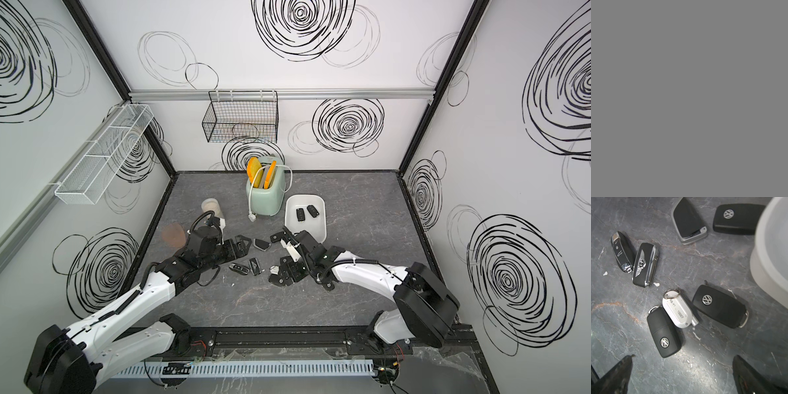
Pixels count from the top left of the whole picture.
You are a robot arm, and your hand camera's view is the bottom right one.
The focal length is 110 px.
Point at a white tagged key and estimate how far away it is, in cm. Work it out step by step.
Position in the image: (678, 311)
Opposite edges: (666, 291), (688, 325)
Apparent size = sqrt((688 - 666)^2 + (325 - 291)^2) = 40 px
Actual size: about 5.7 cm
Depth = focal length * actual size / apparent size = 110 * 5.7 / 40 = 15.7 cm
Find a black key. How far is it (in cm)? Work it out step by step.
Position in the image: (664, 332)
Opposite edges: (652, 336), (676, 326)
Apparent size = sqrt((676 - 652)^2 + (336 - 326)^2) = 26 px
Actual size: about 3.6 cm
Depth = focal length * actual size / apparent size = 110 * 3.6 / 26 = 15.2 cm
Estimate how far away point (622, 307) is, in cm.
19.8
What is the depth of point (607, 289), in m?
0.21
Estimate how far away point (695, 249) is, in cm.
17.1
